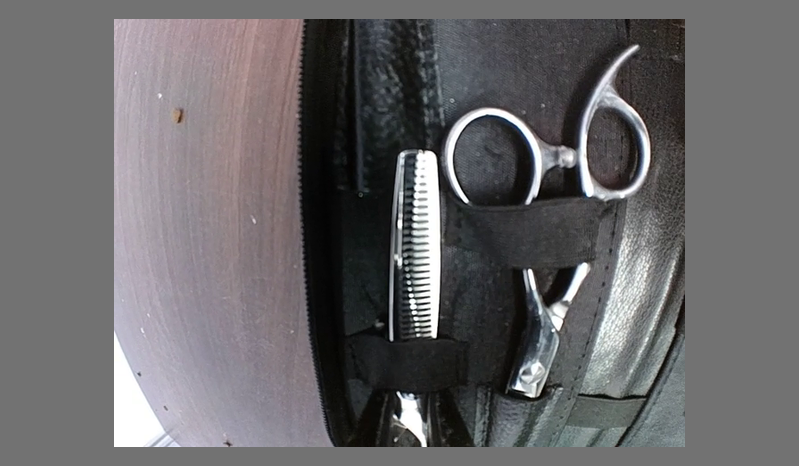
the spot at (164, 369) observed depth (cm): 23.5
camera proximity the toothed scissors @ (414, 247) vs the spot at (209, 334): toothed scissors @ (414, 247)
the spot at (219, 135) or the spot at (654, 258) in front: spot at (654, 258)
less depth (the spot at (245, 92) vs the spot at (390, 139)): spot at (390, 139)
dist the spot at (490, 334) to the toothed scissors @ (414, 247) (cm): 4.0
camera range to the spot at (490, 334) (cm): 9.1
